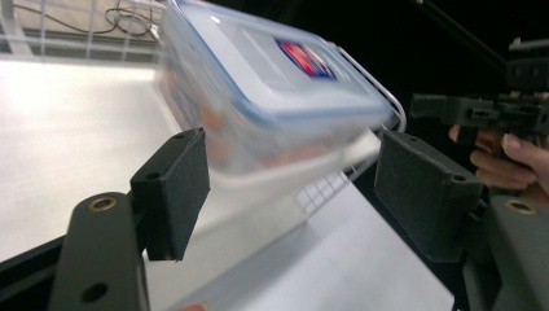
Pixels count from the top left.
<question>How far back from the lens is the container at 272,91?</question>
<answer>It's 0.170m away.</answer>
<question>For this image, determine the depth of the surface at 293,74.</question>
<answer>Looks like 0.201m.</answer>
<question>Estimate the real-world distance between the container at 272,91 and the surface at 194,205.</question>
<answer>Roughly 0.096m in a straight line.</answer>
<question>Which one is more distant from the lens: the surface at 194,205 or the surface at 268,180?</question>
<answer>Farther: the surface at 268,180</answer>
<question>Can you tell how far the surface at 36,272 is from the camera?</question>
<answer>Around 0.061m.</answer>
